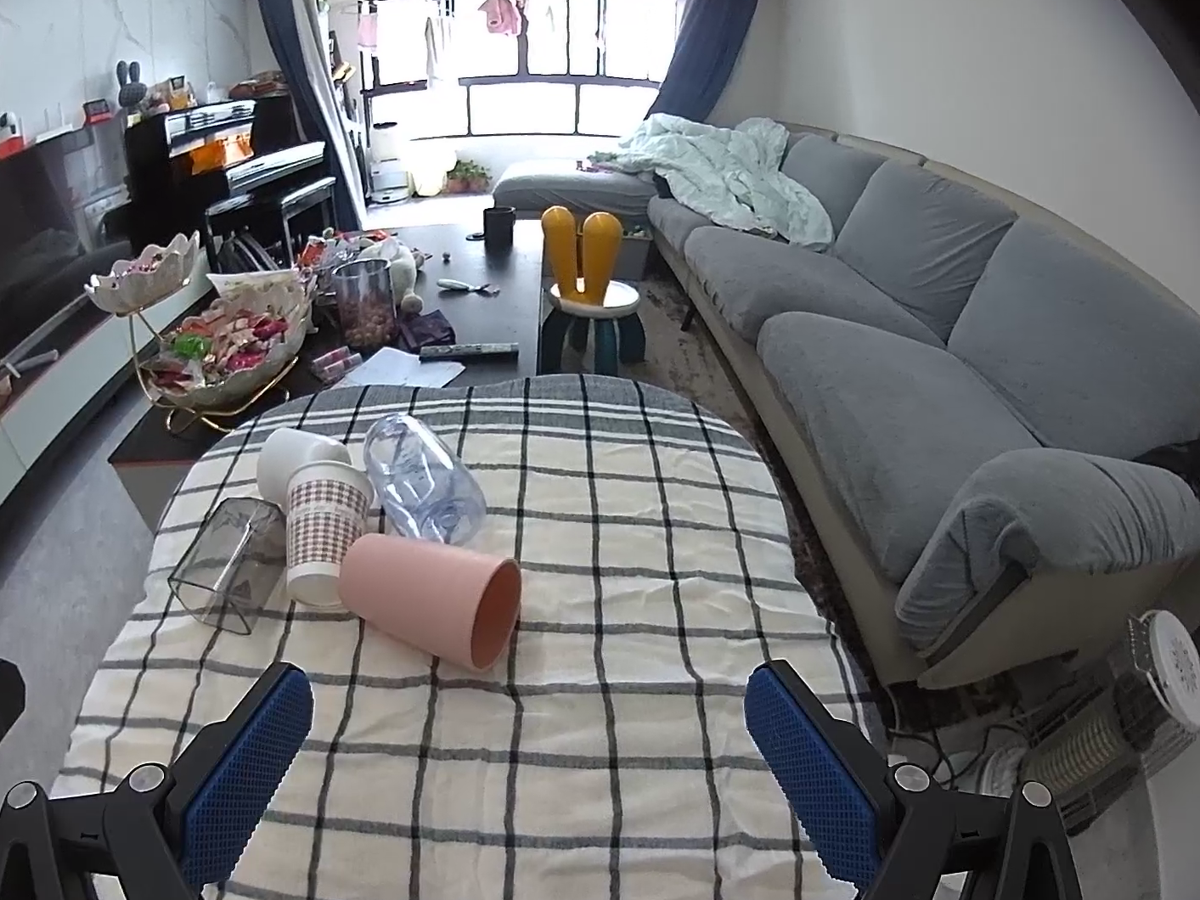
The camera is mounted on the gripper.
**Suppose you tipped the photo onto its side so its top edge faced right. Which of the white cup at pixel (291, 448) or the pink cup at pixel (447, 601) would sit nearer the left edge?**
the pink cup

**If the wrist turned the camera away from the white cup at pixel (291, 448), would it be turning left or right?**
right

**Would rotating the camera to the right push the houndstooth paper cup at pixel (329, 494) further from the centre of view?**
yes

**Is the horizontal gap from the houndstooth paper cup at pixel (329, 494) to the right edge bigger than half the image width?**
yes

